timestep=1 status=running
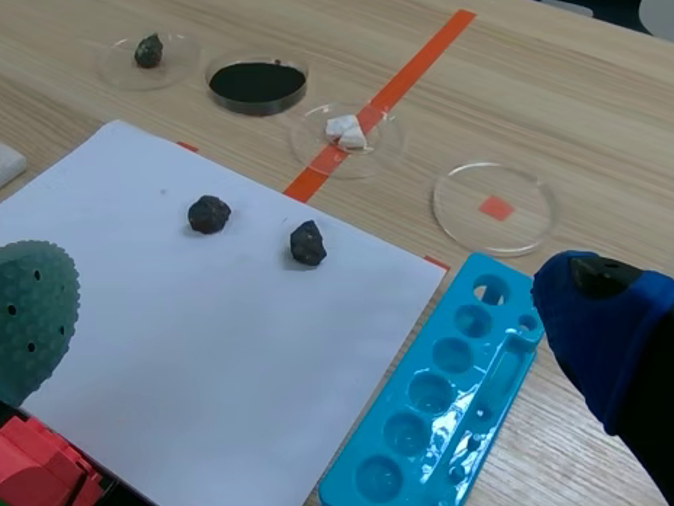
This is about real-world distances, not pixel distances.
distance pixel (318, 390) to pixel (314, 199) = 15.1 centimeters
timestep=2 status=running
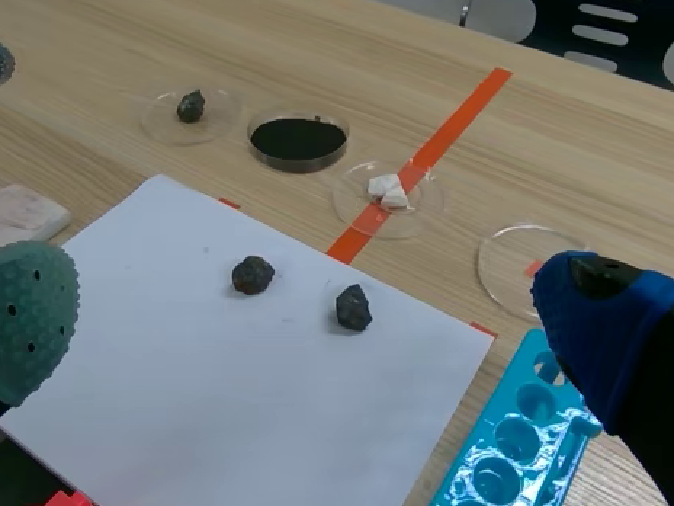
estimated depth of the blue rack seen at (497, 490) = 23.6 centimeters
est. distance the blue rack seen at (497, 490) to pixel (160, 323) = 23.9 centimeters
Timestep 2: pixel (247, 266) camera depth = 38.6 centimeters
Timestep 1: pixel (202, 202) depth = 39.1 centimeters
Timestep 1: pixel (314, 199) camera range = 42.2 centimeters
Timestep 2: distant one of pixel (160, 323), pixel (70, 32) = pixel (70, 32)
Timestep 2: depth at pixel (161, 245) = 42.5 centimeters
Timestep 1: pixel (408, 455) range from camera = 23.4 centimeters
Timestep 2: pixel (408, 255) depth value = 42.1 centimeters
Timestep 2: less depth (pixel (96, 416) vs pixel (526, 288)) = pixel (96, 416)
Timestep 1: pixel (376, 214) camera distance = 41.3 centimeters
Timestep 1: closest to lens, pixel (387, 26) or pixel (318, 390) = pixel (318, 390)
